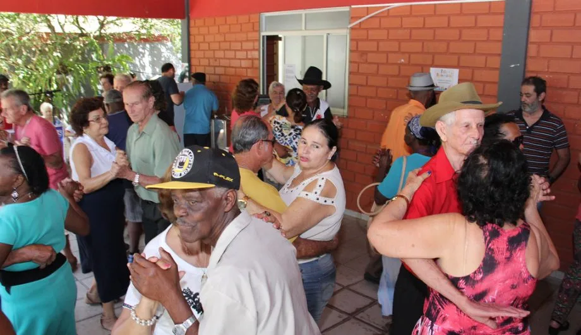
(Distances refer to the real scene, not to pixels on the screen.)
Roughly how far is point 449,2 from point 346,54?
5.64ft

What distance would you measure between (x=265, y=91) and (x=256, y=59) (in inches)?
22.7

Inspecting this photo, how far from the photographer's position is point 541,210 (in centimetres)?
523

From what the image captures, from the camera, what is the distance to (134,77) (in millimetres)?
10422

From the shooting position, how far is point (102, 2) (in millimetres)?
8859

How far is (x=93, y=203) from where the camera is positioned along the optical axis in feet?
13.5

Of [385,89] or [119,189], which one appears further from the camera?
[385,89]

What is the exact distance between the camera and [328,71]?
749cm

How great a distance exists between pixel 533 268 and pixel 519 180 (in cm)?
38

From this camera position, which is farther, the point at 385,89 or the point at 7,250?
the point at 385,89

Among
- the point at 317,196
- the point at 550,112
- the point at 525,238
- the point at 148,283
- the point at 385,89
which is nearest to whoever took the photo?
the point at 148,283

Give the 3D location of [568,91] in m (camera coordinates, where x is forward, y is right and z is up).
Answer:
(5.00, 2.77, 0.75)

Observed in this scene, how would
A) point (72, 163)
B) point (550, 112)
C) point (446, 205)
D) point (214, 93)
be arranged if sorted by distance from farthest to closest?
point (214, 93) → point (550, 112) → point (72, 163) → point (446, 205)

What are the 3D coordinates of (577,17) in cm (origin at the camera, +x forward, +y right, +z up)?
(483, 276, 144)

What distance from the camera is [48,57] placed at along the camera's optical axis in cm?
1342

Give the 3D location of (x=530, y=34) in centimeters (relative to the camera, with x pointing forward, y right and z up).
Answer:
(516, 247, 136)

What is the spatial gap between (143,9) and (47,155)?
5389 millimetres

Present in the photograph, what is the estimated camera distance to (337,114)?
7309mm

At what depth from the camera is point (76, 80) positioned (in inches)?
529

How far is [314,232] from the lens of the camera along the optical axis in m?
3.12

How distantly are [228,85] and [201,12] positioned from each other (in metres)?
1.66

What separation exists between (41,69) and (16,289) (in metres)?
12.1

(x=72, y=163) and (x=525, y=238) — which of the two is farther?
(x=72, y=163)
